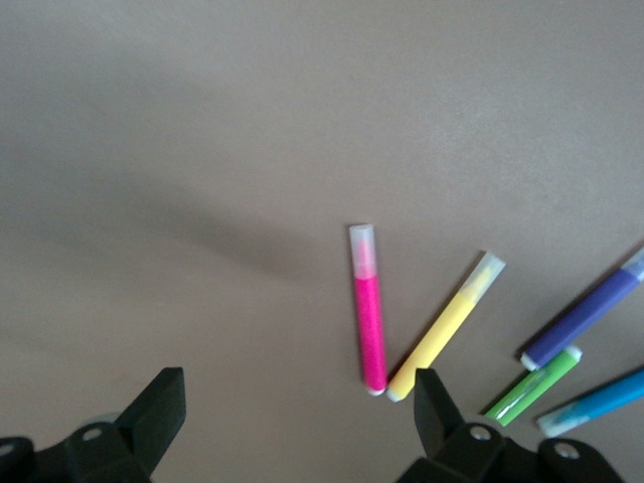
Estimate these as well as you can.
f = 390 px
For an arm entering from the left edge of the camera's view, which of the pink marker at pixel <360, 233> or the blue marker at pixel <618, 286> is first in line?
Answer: the pink marker
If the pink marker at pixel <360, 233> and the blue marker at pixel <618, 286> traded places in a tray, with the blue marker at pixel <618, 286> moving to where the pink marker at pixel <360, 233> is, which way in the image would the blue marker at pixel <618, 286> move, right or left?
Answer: left
